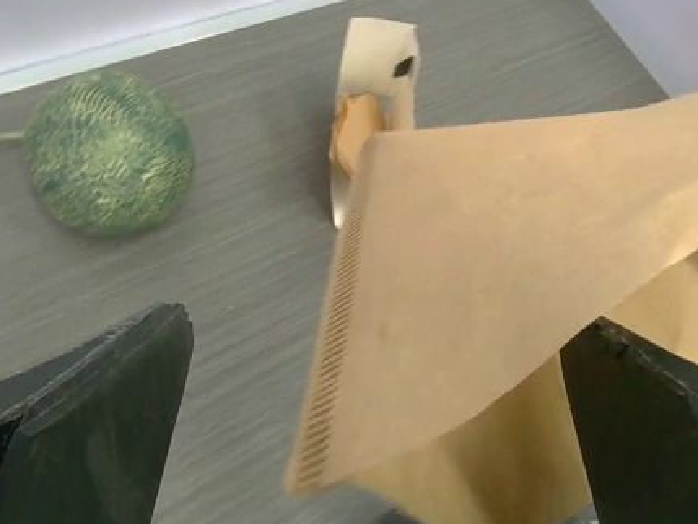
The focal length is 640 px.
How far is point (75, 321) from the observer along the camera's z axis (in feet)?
1.643

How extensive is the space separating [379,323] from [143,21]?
610mm

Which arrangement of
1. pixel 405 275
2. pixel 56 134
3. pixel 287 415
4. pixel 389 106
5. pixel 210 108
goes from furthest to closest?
pixel 210 108 > pixel 389 106 > pixel 287 415 > pixel 56 134 > pixel 405 275

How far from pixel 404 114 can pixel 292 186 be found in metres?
0.122

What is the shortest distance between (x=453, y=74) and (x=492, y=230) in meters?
0.621

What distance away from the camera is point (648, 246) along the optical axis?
0.090 metres

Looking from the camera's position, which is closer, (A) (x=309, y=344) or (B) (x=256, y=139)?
(A) (x=309, y=344)

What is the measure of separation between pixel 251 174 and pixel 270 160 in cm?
2.5

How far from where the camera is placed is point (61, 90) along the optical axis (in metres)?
0.454

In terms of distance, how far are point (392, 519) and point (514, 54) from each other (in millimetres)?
517

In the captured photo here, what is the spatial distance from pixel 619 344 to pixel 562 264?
3.0 cm

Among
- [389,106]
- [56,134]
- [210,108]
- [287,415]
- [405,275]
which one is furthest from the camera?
[210,108]

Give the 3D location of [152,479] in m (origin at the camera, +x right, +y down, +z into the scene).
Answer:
(-0.039, 0.043, 0.129)

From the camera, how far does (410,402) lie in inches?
3.59

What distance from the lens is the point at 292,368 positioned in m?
0.519

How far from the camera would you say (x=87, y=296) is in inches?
20.09

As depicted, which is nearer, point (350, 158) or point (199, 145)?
point (350, 158)

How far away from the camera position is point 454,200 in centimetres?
11.4

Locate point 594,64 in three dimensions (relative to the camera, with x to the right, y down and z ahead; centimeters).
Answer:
(29.4, -23.7, 73.9)

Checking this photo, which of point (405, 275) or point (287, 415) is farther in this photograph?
point (287, 415)

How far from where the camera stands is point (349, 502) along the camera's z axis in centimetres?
48.5

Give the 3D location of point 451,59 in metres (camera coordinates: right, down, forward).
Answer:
(0.114, -0.224, 0.695)

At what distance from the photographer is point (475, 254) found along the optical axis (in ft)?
0.339
